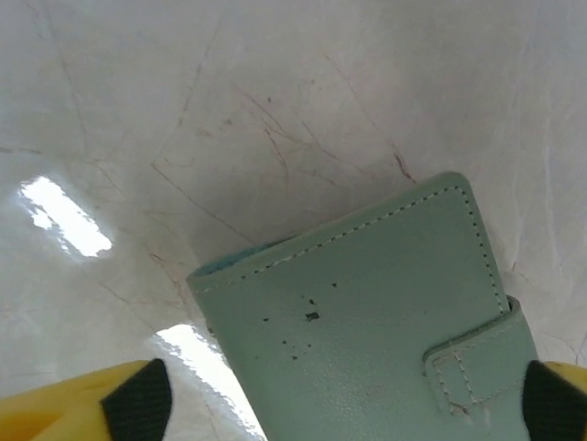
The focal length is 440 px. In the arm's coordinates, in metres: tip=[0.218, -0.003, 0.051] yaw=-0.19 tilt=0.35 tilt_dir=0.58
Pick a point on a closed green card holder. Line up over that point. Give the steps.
Closed green card holder: at (370, 329)
Going straight down, the gripper lands at: (328, 346)
Gap right in the image: about 0.012 m
Gap up in the image: about 0.003 m
Image right, in the arm's axes = (cos(yaw), sin(yaw)) = (cos(-0.19), sin(-0.19)) = (0.982, -0.189)
Image up, in the arm's axes = (-sin(yaw), cos(yaw)) = (0.189, 0.982)
Move = gap right * image right + gap up * image up = 0.012 * (0.982, -0.189) + 0.003 * (0.189, 0.982) = (0.012, 0.001) m
New position = tip + move = (0.218, -0.003) + (0.012, 0.001) = (0.230, -0.002) m
Length of the move = sqrt(0.012^2 + 0.001^2) = 0.012 m
Lined up to begin with (within 0.02 m)? 0.012 < 0.02, so yes
